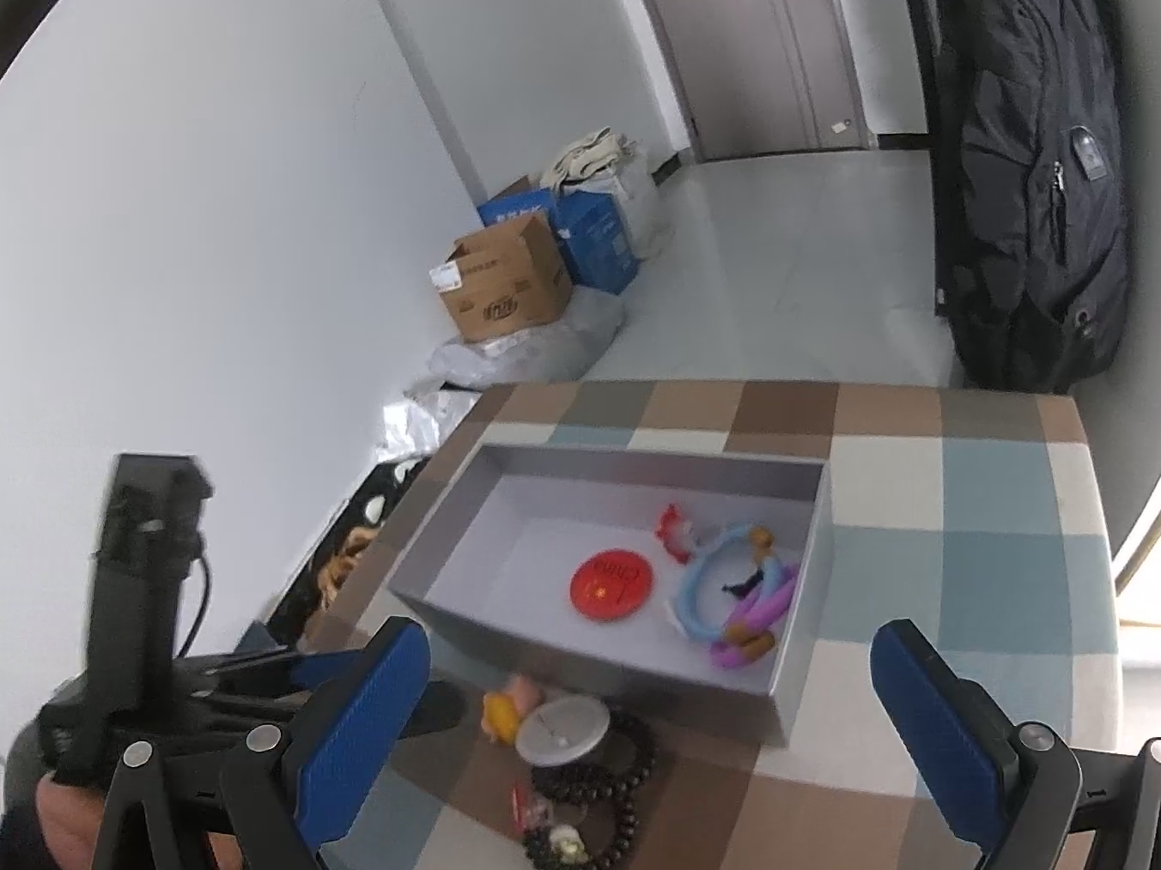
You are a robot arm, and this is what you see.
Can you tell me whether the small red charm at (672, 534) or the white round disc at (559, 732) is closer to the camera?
white round disc

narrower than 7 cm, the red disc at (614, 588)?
yep

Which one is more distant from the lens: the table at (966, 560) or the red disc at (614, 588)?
red disc

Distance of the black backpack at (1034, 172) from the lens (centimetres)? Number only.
25.9

